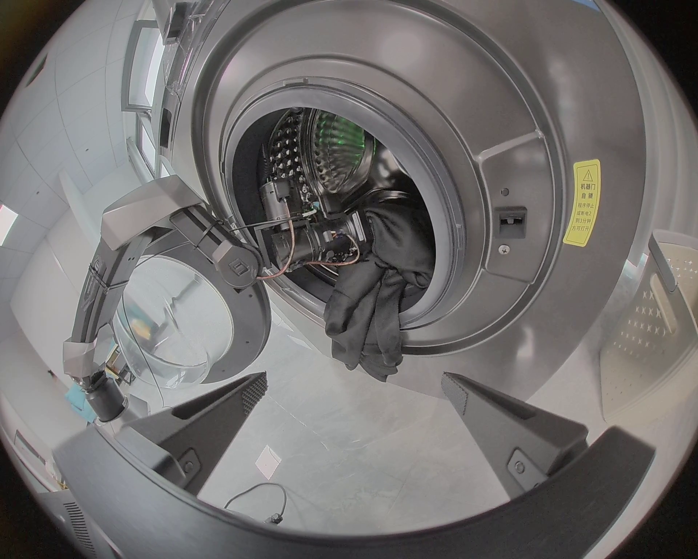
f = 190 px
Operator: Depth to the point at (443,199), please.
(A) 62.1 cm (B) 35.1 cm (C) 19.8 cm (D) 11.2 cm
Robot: (D)
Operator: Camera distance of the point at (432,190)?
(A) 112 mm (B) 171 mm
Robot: (A)
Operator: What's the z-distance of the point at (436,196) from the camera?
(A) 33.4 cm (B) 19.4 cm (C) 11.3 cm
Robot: (C)
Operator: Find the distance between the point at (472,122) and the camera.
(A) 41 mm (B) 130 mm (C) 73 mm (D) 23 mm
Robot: (C)
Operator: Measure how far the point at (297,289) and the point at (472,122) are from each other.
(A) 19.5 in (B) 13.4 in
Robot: (B)
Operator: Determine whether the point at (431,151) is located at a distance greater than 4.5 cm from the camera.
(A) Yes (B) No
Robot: (A)
